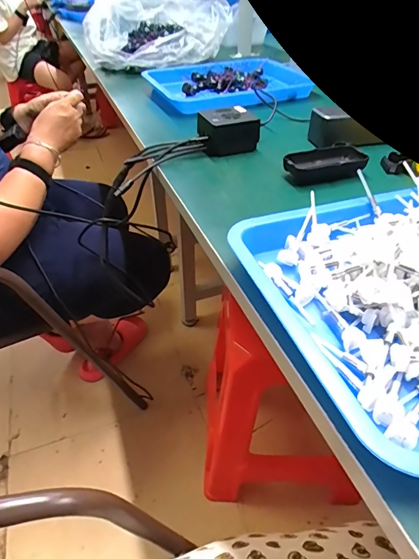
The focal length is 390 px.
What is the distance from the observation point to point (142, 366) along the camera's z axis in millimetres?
1218

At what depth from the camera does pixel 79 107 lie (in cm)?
74.9

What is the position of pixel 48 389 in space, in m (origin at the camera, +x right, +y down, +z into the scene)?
(-0.490, 0.335, 1.164)

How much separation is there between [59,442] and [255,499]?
1.732 feet

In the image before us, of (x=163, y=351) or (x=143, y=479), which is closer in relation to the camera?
(x=143, y=479)

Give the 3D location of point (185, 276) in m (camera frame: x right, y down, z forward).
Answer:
(-0.077, -0.009, 1.246)

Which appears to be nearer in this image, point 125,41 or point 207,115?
point 207,115

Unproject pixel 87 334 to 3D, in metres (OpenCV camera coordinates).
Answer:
(-0.347, 0.155, 1.084)

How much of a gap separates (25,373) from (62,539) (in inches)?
19.89

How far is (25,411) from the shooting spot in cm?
109.1

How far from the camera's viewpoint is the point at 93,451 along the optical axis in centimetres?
99.9

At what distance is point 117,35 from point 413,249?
1.01 metres

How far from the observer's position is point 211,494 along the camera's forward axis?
0.90 meters

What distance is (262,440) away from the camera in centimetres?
104.4

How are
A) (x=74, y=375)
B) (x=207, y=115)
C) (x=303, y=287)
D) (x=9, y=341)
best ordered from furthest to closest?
(x=74, y=375) > (x=9, y=341) > (x=207, y=115) > (x=303, y=287)

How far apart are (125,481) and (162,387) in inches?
10.89

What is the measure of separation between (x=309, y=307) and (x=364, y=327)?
4.7 centimetres

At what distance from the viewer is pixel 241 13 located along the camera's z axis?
107.2 centimetres

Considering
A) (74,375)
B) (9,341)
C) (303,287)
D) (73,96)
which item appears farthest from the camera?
(74,375)

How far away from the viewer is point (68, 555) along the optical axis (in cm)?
82.1

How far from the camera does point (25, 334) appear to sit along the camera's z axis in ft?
2.60

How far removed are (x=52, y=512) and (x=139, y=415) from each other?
2.461 feet

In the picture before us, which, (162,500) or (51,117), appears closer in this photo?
(51,117)
